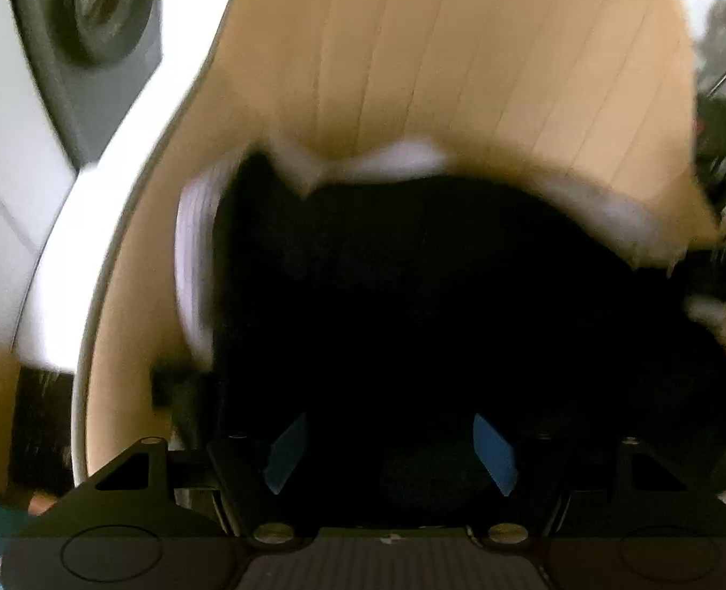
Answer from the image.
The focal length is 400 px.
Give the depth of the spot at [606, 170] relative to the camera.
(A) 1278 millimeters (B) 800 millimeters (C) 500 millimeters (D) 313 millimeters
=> D
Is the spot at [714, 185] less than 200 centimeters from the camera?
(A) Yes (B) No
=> A
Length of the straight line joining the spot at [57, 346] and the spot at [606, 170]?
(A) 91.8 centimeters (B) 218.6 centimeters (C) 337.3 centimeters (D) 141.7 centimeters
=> A
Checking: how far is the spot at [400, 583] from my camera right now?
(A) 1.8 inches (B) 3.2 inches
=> A
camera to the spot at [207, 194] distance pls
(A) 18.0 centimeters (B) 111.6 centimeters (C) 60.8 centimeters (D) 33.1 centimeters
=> A
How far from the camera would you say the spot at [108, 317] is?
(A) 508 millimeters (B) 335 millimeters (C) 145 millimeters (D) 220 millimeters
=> C
